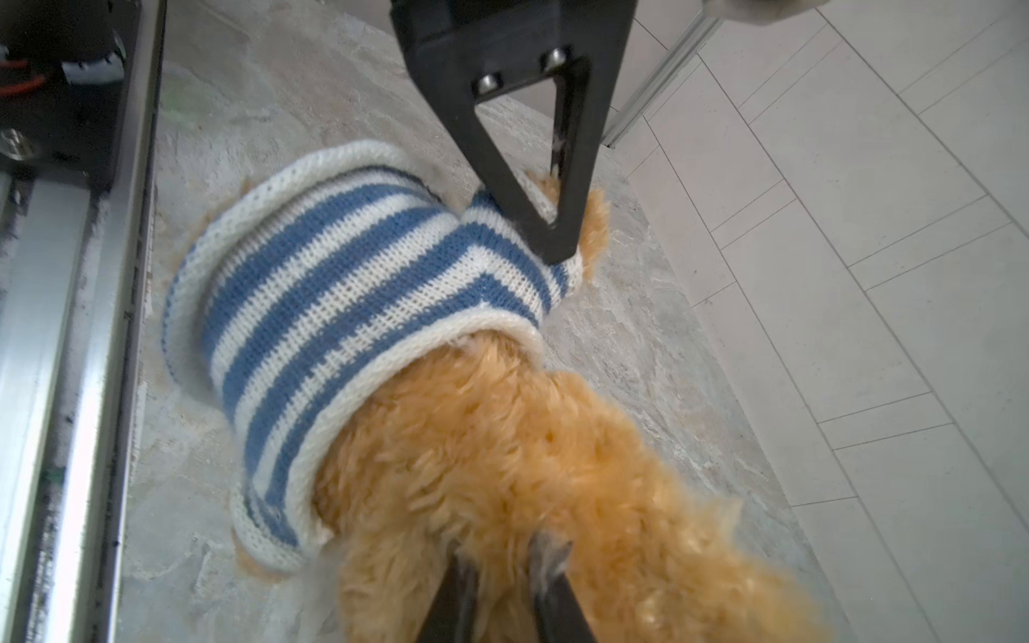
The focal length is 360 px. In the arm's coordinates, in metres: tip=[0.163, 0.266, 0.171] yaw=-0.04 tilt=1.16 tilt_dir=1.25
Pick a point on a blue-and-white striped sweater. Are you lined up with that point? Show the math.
Blue-and-white striped sweater: pixel (337, 275)
Going straight down, the gripper lands at: (491, 553)
Gap right in the image: about -0.054 m
Gap up in the image: about 0.059 m
Image right, in the arm's axes = (cos(yaw), sin(yaw)) = (cos(-0.04), sin(-0.04)) = (0.999, -0.040)
Image up, in the arm's axes = (-sin(yaw), cos(yaw)) = (0.040, 0.999)
Move = gap right * image right + gap up * image up = -0.054 * (0.999, -0.040) + 0.059 * (0.040, 0.999) = (-0.052, 0.061) m
Target = tip + move = (0.163, 0.266) + (-0.052, 0.061) = (0.111, 0.327) m
Length of the move = sqrt((-0.052)^2 + 0.061^2) = 0.080 m
Lined up (within 0.02 m)? 0.080 >= 0.02, so no
